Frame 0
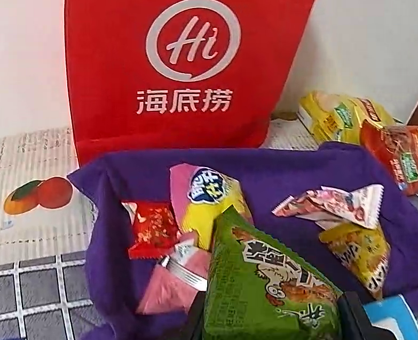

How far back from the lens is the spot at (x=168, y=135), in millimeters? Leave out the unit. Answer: 348
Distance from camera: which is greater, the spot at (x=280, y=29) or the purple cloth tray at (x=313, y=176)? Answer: purple cloth tray at (x=313, y=176)
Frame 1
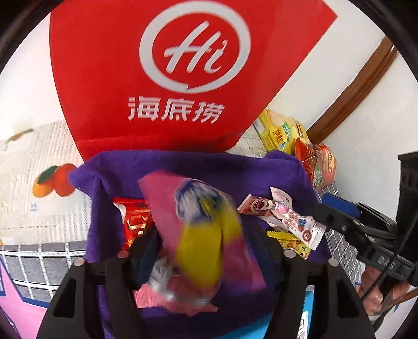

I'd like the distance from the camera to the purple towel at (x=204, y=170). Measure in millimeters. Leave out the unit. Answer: 208
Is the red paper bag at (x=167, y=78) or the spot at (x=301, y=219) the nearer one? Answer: red paper bag at (x=167, y=78)
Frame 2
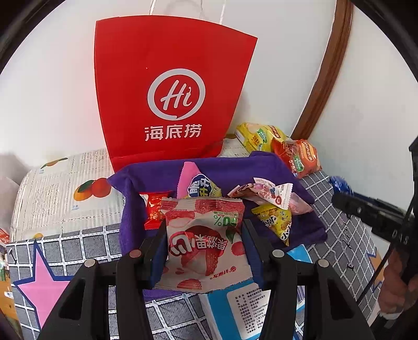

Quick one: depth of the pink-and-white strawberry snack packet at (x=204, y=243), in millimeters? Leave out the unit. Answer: 97
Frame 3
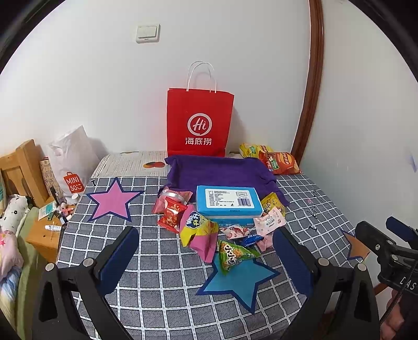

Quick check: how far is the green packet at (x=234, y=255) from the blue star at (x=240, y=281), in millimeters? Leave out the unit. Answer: 59
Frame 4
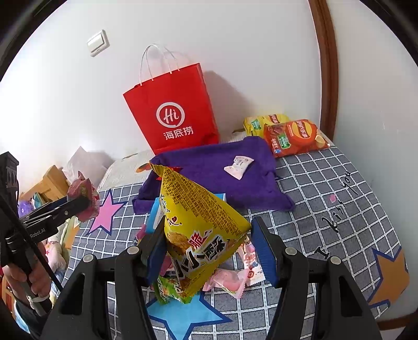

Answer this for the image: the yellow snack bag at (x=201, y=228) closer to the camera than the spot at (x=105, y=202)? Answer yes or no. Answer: Yes
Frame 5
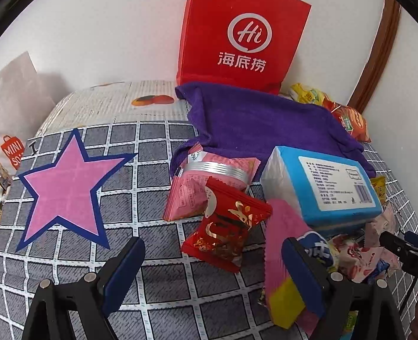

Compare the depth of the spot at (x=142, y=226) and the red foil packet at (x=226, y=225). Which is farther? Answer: spot at (x=142, y=226)
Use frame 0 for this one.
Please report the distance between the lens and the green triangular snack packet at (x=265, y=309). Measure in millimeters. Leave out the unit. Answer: 82
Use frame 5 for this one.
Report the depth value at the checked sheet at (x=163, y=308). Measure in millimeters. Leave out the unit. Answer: 108
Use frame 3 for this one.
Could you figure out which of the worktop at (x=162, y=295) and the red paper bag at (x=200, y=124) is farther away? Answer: red paper bag
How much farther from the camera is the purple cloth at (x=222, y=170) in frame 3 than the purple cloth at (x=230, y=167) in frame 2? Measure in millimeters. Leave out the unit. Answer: 261
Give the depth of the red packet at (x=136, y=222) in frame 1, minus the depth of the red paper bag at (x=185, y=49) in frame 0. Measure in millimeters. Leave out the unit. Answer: -139
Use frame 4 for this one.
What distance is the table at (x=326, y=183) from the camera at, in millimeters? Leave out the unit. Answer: 319
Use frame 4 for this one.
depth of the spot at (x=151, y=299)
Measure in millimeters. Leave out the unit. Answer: 224
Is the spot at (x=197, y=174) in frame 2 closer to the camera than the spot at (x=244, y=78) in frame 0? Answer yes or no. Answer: Yes
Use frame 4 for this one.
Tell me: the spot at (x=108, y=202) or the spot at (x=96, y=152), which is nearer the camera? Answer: spot at (x=108, y=202)
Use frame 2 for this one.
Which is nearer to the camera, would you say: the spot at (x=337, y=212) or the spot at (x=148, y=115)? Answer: spot at (x=148, y=115)
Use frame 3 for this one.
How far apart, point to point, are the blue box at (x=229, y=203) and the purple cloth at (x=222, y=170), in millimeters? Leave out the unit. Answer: 238
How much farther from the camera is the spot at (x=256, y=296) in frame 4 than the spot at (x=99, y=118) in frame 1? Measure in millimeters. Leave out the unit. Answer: 84
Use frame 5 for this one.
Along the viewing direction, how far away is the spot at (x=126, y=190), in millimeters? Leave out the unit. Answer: 179
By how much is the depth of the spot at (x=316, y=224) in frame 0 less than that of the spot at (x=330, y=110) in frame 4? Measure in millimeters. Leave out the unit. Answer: 149
